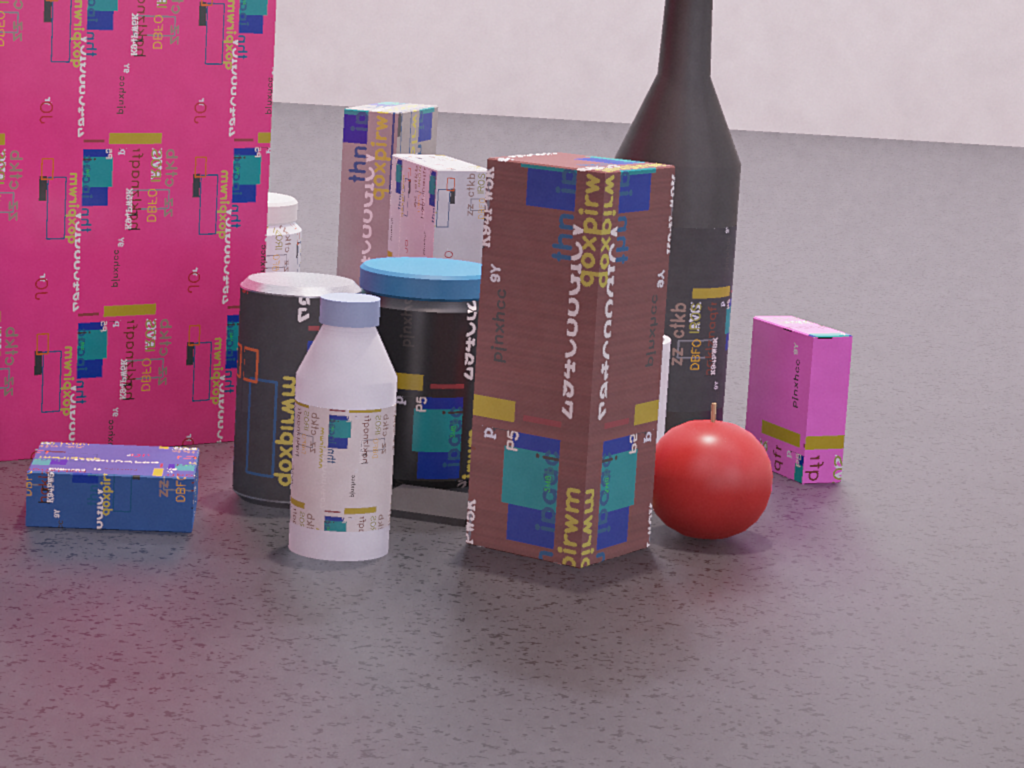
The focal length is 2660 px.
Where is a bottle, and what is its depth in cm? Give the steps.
Location: (343, 436)
Edges: (337, 560), (350, 293)
Size in the image = √((350 − 337)² + (560 − 293)²) = 267 px
True size ≈ 13.5 cm
Distance from the camera = focal length × true size / size in the image = 2660 × 13.5 / 267 = 134.5 cm
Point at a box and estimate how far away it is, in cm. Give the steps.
Location: (569, 356)
Edges: (554, 562), (581, 155)
Size in the image = √((581 − 554)² + (562 − 155)²) = 408 px
True size ≈ 20.8 cm
Distance from the camera = focal length × true size / size in the image = 2660 × 20.8 / 408 = 135.6 cm
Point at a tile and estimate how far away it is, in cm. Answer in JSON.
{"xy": [429, 505], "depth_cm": 145.6}
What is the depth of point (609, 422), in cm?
135.4
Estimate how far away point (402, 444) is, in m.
1.51
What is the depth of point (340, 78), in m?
4.37
